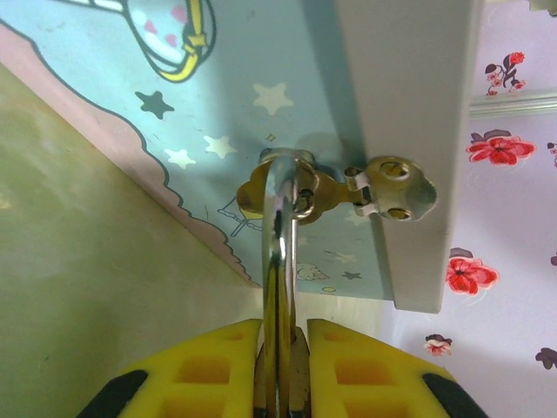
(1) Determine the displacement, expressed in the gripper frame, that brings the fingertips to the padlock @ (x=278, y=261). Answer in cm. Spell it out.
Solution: Zero centimetres to the left, three centimetres up, two centimetres back.
